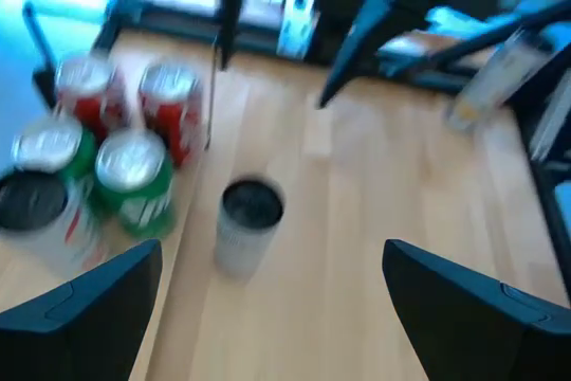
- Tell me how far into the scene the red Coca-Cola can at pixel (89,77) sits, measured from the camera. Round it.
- Close to 0.32 meters.
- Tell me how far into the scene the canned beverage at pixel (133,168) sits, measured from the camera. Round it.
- Close to 0.28 meters.
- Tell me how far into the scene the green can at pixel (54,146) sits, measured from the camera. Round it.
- Close to 0.28 meters.
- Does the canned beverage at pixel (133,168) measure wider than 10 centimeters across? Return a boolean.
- false
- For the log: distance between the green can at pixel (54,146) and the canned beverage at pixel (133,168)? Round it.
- It comes to 0.07 meters.
